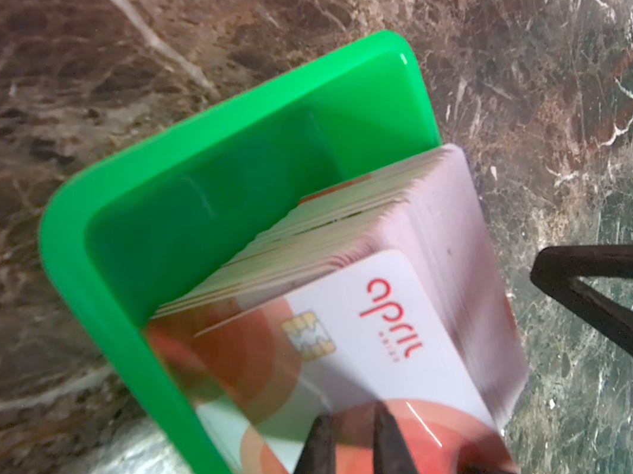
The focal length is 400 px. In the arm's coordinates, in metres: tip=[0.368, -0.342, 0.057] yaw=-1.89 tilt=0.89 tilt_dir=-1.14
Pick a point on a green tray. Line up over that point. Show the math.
Green tray: at (244, 181)
Going straight down, the gripper lands at: (350, 435)
Offset right in the image ≈ -0.011 m
Offset up in the image ≈ 0.061 m
Image right, in the arm's axes = (cos(yaw), sin(yaw)) = (cos(-1.89), sin(-1.89)) = (-0.314, -0.949)
Image up, in the arm's axes = (-sin(yaw), cos(yaw)) = (0.949, -0.314)
Move = offset right × image right + offset up × image up = -0.011 × (-0.314, -0.949) + 0.061 × (0.949, -0.314) = (0.061, -0.009) m
New position = tip + move = (0.368, -0.342) + (0.061, -0.009) = (0.429, -0.351) m
Distance to move = √(0.061² + (-0.009)²) = 0.062 m
Lined up already (within 0.02 m)? 0.062 ≥ 0.02, so no
